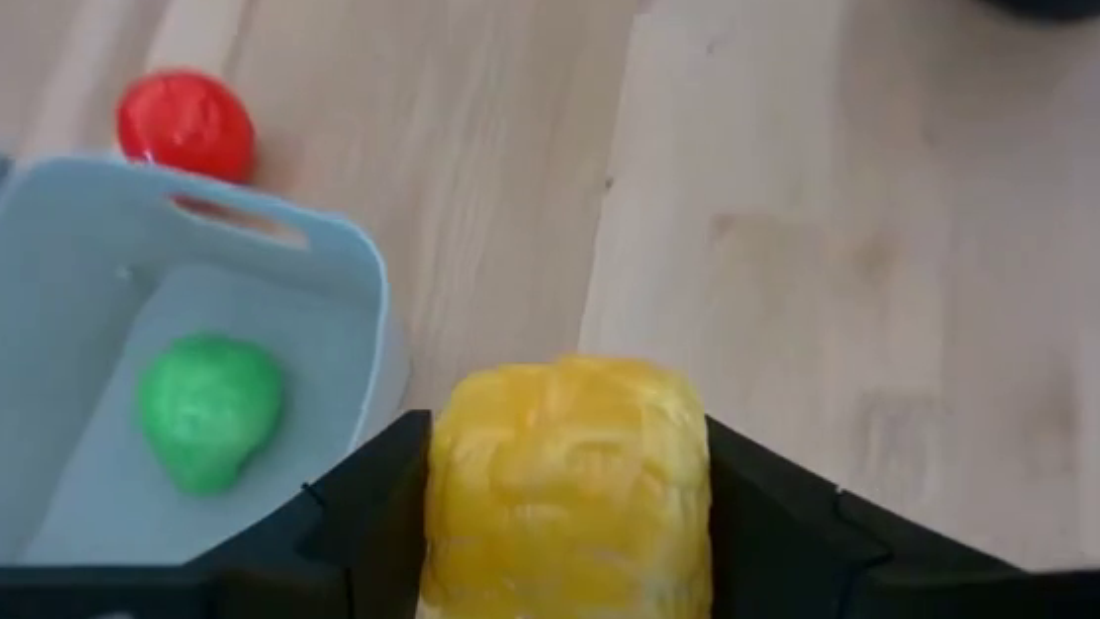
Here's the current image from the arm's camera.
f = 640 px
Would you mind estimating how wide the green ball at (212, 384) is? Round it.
2 in

